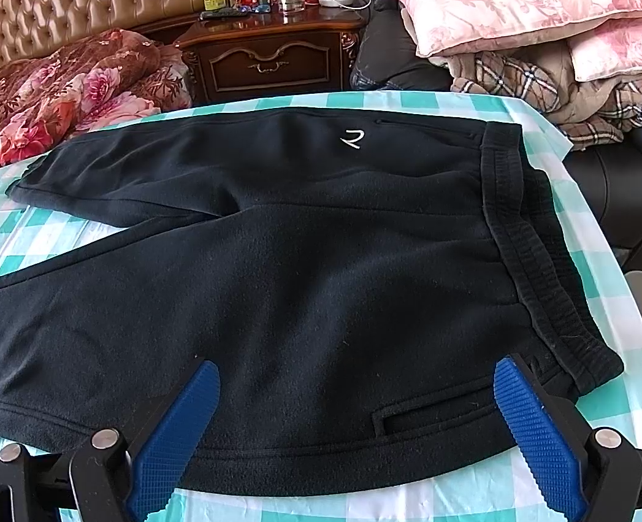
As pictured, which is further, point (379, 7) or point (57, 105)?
point (379, 7)

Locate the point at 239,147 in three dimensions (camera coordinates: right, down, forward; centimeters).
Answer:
(-10.6, -14.5, 46.5)

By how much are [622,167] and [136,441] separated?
36.53 inches

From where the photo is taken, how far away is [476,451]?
21.4cm

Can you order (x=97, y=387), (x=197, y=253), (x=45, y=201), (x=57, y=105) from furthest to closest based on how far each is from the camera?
(x=57, y=105), (x=45, y=201), (x=197, y=253), (x=97, y=387)

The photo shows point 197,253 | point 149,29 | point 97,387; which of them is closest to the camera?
point 97,387

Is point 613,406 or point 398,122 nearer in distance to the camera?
point 613,406

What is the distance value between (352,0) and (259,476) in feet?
4.307

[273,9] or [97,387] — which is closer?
[97,387]

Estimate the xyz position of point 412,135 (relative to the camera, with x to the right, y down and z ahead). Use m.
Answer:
(0.108, -0.150, 0.426)

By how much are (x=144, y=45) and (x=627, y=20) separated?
140.7 centimetres

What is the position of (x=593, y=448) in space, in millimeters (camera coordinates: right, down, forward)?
(62, 44, 63)

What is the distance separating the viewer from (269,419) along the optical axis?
247mm

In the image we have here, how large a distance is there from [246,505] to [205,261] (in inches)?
8.40

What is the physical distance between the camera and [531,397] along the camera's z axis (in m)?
0.087

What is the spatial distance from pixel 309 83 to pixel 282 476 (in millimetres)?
1116

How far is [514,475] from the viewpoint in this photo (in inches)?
8.10

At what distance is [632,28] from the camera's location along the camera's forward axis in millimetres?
456

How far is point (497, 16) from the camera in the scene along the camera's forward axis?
52.3 centimetres

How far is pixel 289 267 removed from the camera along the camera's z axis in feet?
1.053

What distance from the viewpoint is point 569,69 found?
1.929 ft

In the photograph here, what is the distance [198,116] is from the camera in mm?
548

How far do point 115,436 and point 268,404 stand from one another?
19.0 cm
